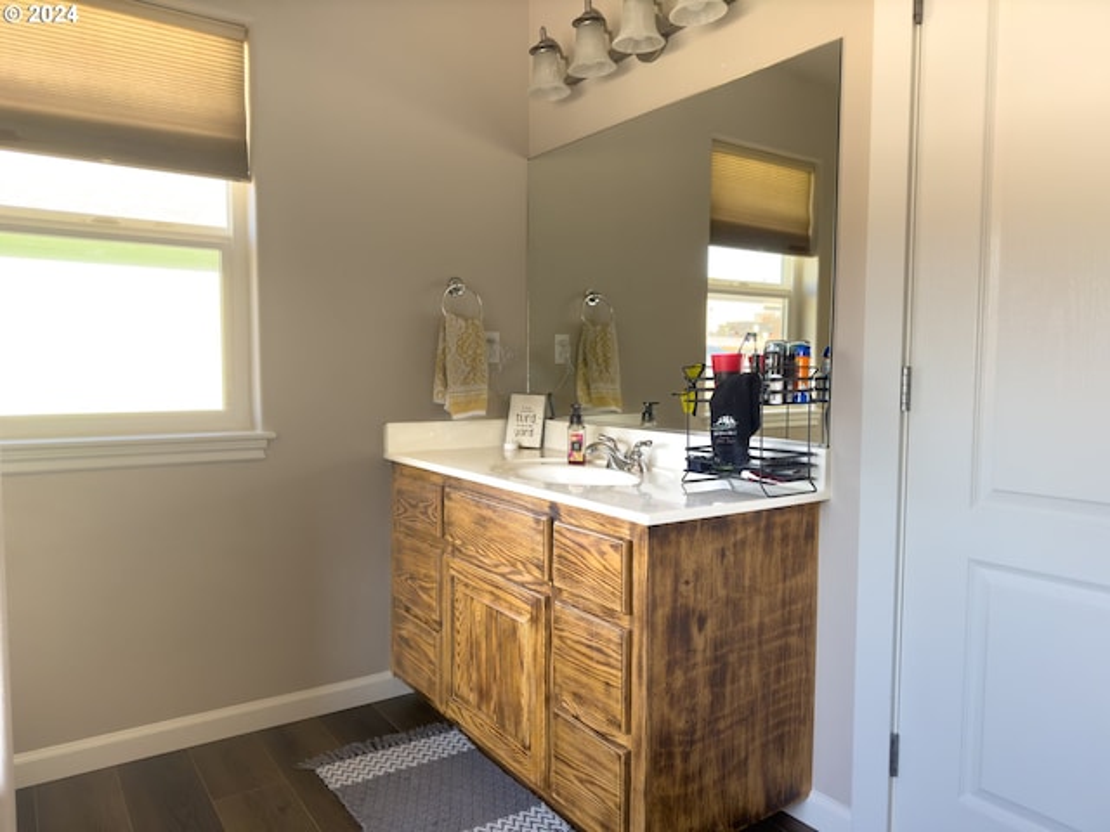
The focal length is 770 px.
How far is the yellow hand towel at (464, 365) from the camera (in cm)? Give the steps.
Edge pixels: (457, 313), (457, 418)
Actual span ≈ 36.0 cm
Span in the image = 418 - 313 = 105 px
Depth = focal length * actual span / span in the image = 770 * 36.0 / 105 = 264.0 cm
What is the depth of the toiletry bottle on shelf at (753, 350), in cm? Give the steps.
Edge pixels: (747, 331), (751, 372)
Actual span ≈ 10.6 cm
Span in the image = sqrt((751 - 747)^2 + (372 - 331)^2) = 41 px
Depth = focal length * actual span / span in the image = 770 * 10.6 / 41 = 199.1 cm
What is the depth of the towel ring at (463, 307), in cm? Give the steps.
Edge pixels: (439, 301), (483, 302)
Actual span ≈ 15.3 cm
Span in the image = sqrt((483 - 439)^2 + (302 - 301)^2) = 44 px
Depth = focal length * actual span / span in the image = 770 * 15.3 / 44 = 267.8 cm
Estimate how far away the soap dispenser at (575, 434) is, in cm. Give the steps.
Edge pixels: (576, 404), (576, 465)
Actual span ≈ 19.1 cm
Span in the image = 465 - 404 = 61 px
Depth = focal length * actual span / span in the image = 770 * 19.1 / 61 = 241.1 cm
